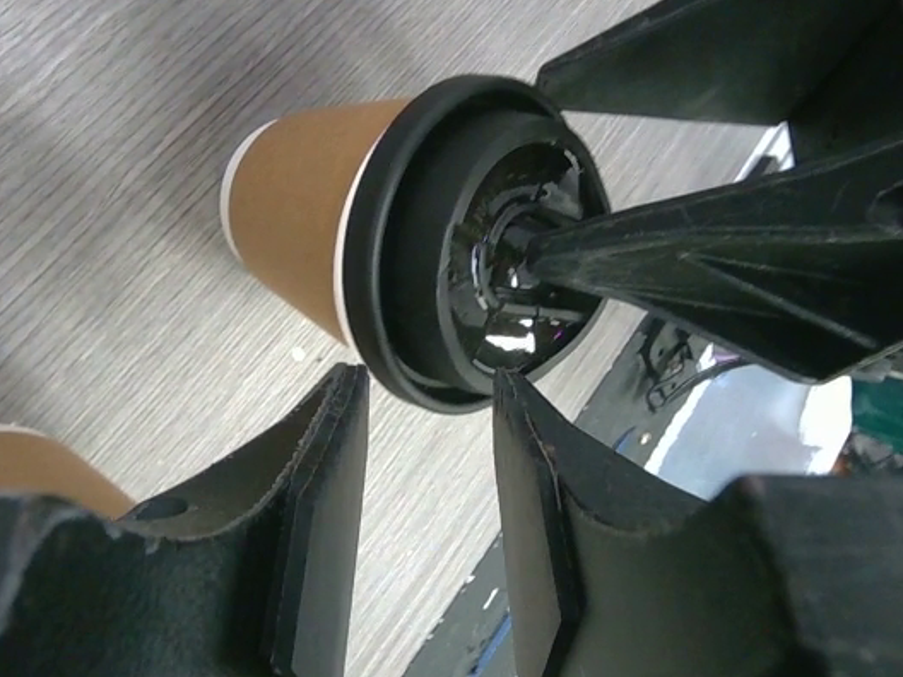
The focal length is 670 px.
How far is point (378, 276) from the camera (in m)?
0.147
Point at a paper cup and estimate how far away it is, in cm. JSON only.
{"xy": [385, 214], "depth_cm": 14.6}
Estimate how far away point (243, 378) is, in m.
0.245
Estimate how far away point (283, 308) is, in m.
0.250
